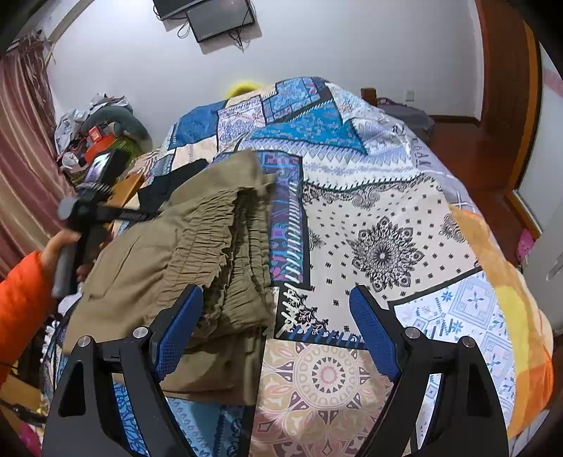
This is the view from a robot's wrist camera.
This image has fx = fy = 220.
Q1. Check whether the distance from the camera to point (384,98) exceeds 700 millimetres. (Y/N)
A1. Y

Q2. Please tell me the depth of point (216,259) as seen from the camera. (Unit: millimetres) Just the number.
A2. 157

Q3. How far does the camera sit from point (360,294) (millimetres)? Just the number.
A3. 99

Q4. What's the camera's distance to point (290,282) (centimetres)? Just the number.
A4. 19.5

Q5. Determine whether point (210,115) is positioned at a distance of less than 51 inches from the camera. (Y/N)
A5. Y

